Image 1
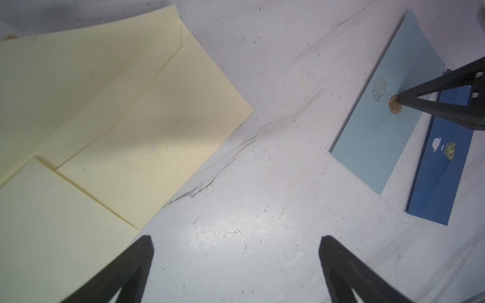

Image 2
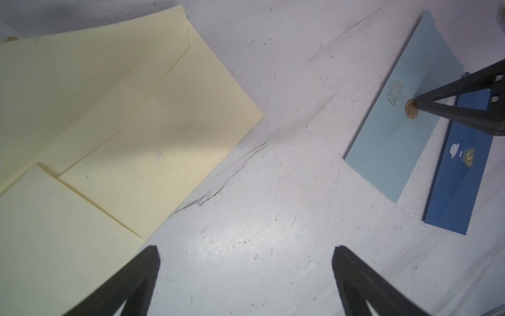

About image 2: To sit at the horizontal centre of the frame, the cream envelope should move right.
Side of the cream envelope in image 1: left.
